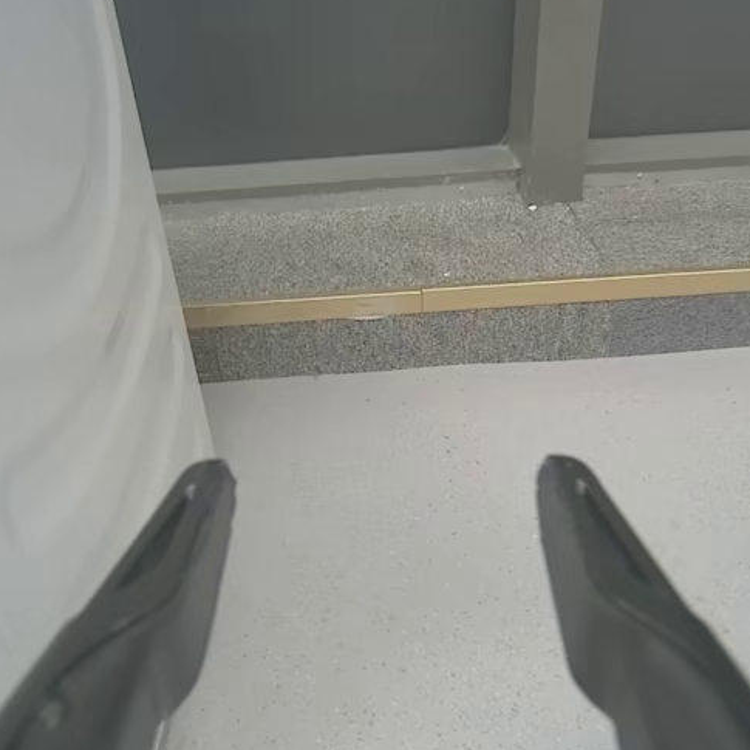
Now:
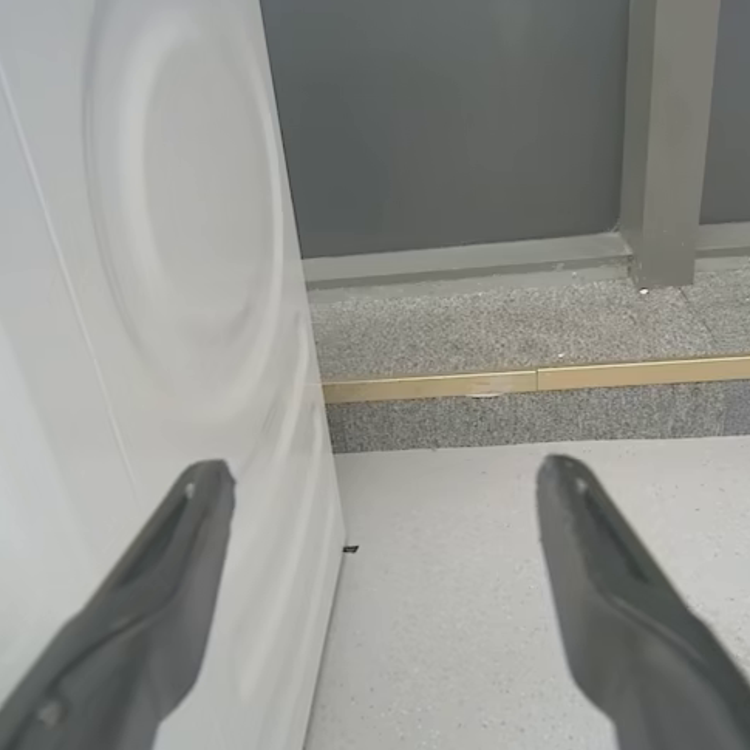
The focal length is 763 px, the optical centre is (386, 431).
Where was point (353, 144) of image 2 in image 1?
[217, 36]
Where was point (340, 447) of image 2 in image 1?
[213, 376]
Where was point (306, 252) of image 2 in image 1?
[162, 158]
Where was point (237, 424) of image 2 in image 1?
[66, 351]
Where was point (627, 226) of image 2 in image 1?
[515, 138]
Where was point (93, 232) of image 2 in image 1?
out of view
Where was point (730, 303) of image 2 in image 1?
[618, 220]
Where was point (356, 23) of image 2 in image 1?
out of view
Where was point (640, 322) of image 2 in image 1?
[528, 239]
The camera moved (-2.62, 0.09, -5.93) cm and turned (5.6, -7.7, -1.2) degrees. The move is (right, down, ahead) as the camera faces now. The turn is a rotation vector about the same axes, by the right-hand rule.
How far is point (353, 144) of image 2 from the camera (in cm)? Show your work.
Same point in image 1: (217, 36)
Lens distortion: small
With the camera's turn undone = (217, 36) rotated by (-5.6, 7.7, 1.2) degrees = (334, 131)
Parallax in x = 334 - 353 = -19 px
Pixels from centre = 334 - 386 = -52 px
Depth = (focal length * move right - pixels from centre * move ahead) / parallax = (763 * (-2.62) - (-52) * (-5.93)) / (-19) = (-1999.06 - 308.36) / (-19) = -2307.42 / (-19) = 121.4 cm
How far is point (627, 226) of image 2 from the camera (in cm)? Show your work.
Same point in image 1: (515, 138)
Lens distortion: small
With the camera's turn undone = (515, 138) rotated by (-5.6, 7.7, 1.2) degrees = (623, 217)
Parallax in y = 217 - 226 = -9 px, too small to triangulate
Estimated depth ≈ 118.1 cm
